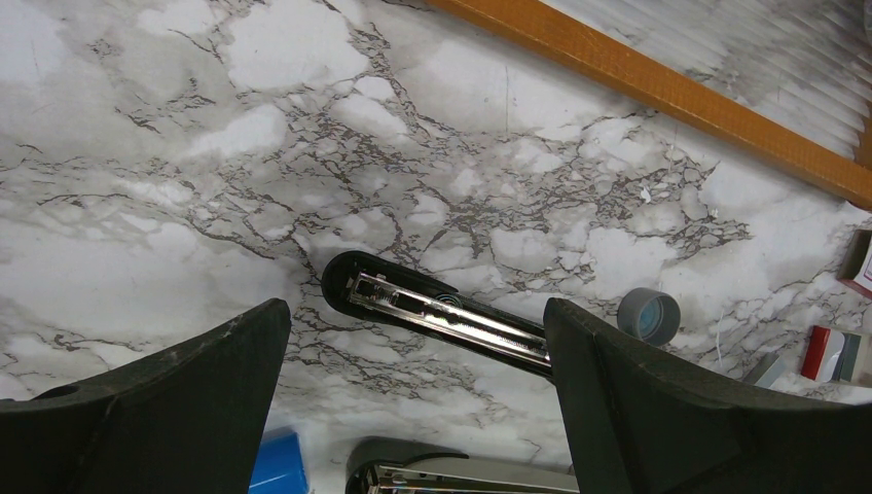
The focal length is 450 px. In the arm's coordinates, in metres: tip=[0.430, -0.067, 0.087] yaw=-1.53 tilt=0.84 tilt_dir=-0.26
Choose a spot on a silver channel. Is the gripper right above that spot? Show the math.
Silver channel: at (495, 337)
Where the gripper would land: (389, 288)
Offset right in the picture ≈ 0.050 m
Offset up in the picture ≈ -0.026 m
Picture right, in the arm's axes = (cos(yaw), sin(yaw)) = (cos(-1.53), sin(-1.53)) = (0.041, -0.999)
Picture up, in the arm's axes = (-sin(yaw), cos(yaw)) = (0.999, 0.041)
Move = offset right · picture right + offset up · picture up = 0.050 · (0.041, -0.999) + (-0.026) · (0.999, 0.041) = (-0.024, -0.051) m
New position = tip + move = (0.430, -0.067) + (-0.024, -0.051) = (0.406, -0.118) m
Length of the move = √((-0.024)² + (-0.051)²) = 0.056 m
Lined up (within 0.02 m)? 0.056 ≥ 0.02, so no
